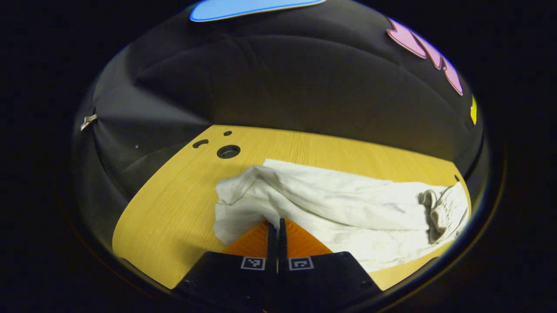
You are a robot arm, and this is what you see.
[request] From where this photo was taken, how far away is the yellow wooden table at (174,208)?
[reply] 16.5 centimetres
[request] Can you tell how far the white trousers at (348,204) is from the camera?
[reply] 15.2 centimetres
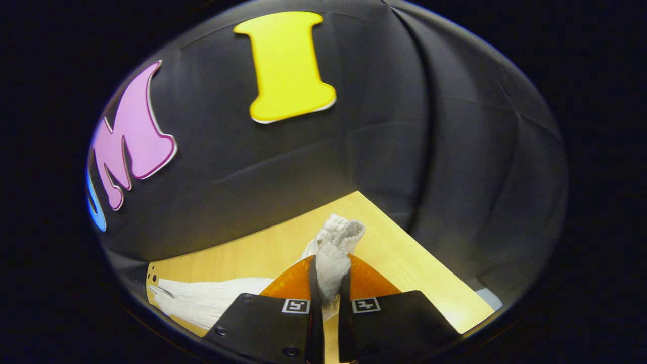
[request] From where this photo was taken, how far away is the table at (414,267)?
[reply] 21.7 centimetres
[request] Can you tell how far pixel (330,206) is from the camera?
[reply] 42.7 centimetres
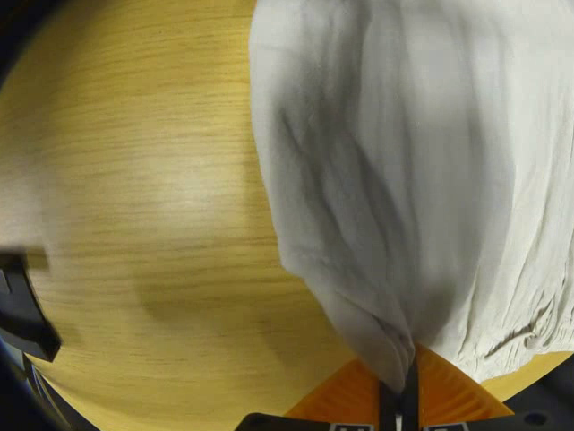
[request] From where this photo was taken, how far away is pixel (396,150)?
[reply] 10.4 centimetres
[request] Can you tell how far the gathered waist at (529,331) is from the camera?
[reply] 13.5 centimetres
